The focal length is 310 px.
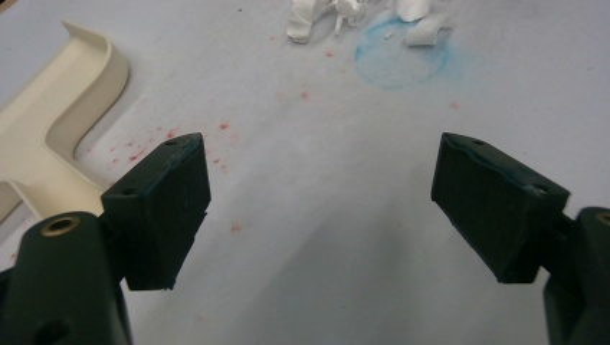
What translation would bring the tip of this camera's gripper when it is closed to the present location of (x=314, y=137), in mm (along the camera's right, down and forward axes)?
(0, -12, 41)

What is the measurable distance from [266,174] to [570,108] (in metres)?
0.128

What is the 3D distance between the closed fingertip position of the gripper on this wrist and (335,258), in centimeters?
4.0

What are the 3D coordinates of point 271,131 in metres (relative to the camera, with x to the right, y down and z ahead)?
(-0.017, -0.021, 0.156)

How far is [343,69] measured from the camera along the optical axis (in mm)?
163

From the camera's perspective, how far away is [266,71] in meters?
0.177

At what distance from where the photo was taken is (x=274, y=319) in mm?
116

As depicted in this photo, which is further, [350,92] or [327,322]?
[350,92]

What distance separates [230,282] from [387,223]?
2.64 inches

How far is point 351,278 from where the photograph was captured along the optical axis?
115 millimetres

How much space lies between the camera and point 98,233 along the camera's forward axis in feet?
0.218

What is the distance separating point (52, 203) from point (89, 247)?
0.449ft

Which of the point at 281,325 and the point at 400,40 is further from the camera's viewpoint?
the point at 400,40

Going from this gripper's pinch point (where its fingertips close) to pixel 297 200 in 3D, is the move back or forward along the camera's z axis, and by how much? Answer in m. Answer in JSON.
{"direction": "forward", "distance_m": 0.028}

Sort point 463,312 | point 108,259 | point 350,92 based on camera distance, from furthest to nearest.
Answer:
point 350,92, point 463,312, point 108,259

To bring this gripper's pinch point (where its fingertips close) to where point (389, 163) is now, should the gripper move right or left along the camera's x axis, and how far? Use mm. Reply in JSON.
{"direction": "right", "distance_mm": 31}

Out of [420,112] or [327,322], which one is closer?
[327,322]

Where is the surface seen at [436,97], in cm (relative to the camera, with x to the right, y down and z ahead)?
(6.0, -3.5, 14.1)

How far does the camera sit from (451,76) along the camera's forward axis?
0.474 feet

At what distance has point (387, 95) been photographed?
14.8 centimetres

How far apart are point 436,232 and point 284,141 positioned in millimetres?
79

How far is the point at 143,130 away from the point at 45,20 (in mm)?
210

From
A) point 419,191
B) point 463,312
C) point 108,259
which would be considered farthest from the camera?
point 419,191

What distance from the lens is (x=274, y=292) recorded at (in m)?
0.120

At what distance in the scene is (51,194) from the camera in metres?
0.170

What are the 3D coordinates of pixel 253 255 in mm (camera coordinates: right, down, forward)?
(-21, 34, 129)

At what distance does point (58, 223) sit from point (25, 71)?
0.867ft
